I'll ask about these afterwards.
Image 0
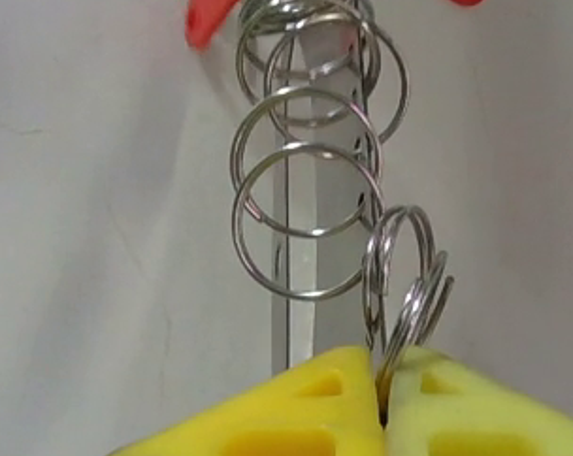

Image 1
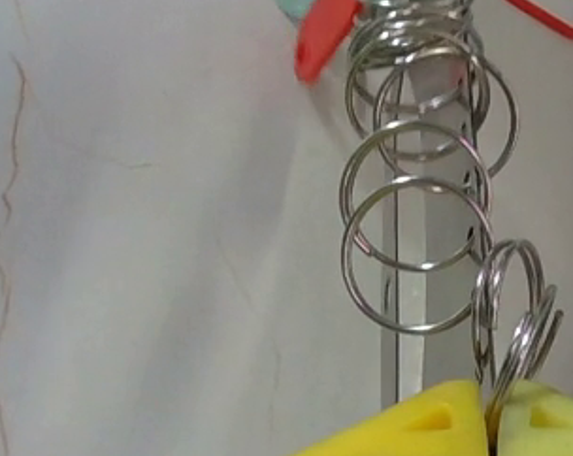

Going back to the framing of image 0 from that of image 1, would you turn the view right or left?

right

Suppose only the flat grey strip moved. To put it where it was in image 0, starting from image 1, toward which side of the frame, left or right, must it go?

left

